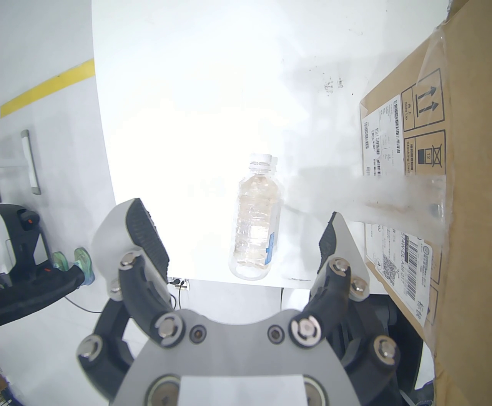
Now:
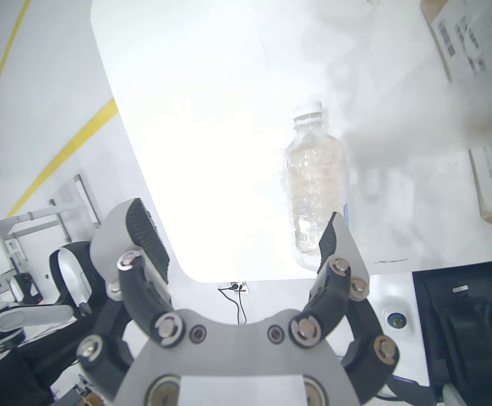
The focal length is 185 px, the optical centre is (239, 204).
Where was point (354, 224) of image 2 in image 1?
[279, 247]
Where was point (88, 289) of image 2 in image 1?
[11, 259]
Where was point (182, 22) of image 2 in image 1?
[180, 43]
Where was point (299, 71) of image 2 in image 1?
[263, 123]
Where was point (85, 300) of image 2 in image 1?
[6, 271]
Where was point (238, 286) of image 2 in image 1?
[180, 281]
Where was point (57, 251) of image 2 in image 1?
out of view
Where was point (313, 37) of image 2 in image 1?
[279, 101]
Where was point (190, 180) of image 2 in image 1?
[155, 180]
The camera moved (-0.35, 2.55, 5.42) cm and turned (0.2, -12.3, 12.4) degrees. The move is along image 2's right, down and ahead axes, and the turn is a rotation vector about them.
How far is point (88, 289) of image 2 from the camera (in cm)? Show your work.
In image 1: (11, 259)
Lens distortion: too large to triangulate
Estimated depth ≈ 132.4 cm
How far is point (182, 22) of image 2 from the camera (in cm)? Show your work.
In image 1: (180, 43)
Lens distortion: too large to triangulate
Estimated depth ≈ 24.8 cm
